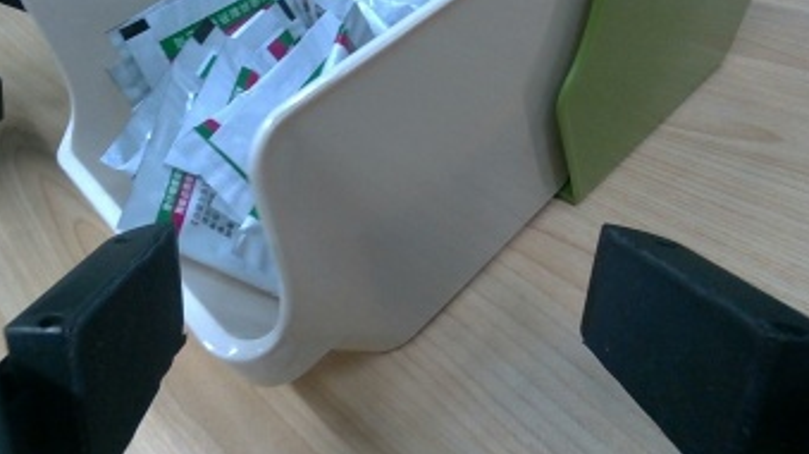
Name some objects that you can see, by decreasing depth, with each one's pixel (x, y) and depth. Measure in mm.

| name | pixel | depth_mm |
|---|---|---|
| white green sachet | [125, 154] | 159 |
| white green sachet | [199, 154] | 151 |

